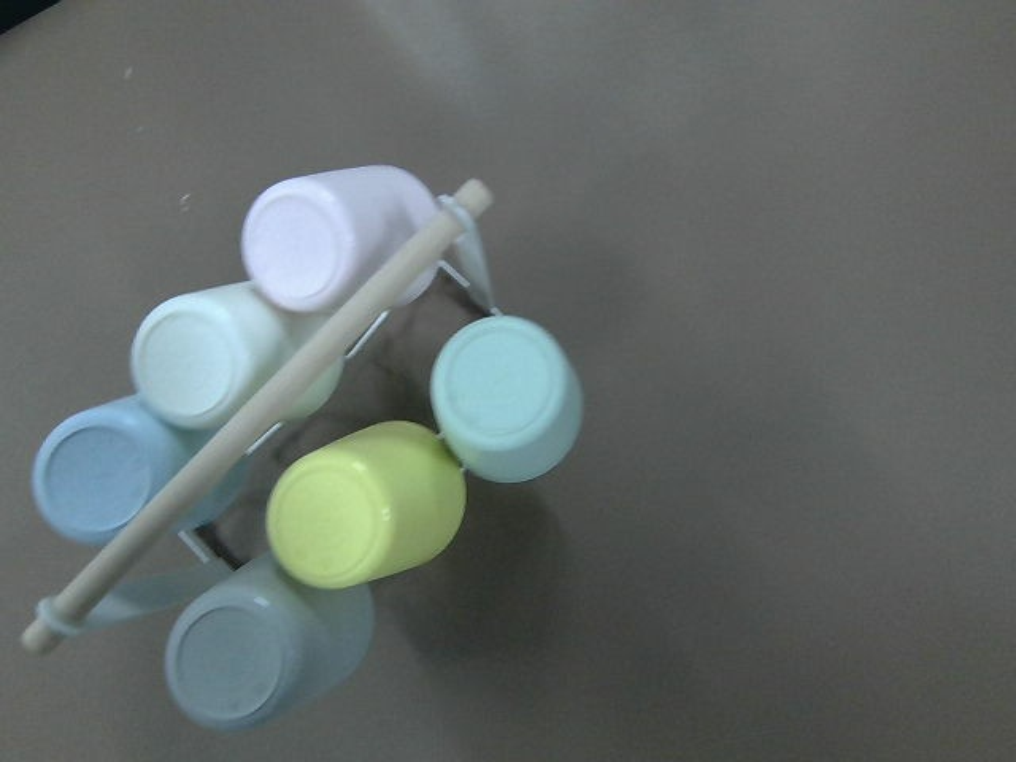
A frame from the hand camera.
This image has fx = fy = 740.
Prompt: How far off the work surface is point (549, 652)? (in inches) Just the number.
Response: 0.0

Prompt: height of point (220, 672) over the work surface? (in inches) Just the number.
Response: 6.1

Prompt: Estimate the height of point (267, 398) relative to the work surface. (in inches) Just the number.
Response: 6.8

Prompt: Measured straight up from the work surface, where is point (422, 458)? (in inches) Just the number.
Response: 5.0

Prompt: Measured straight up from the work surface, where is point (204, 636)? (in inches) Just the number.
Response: 6.1

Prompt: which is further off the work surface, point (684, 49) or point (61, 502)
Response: point (61, 502)

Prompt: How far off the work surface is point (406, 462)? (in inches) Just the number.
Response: 5.4

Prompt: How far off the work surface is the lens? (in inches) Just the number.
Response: 18.2

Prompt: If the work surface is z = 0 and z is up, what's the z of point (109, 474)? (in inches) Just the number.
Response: 6.1

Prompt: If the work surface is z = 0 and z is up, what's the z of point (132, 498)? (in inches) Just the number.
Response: 6.0

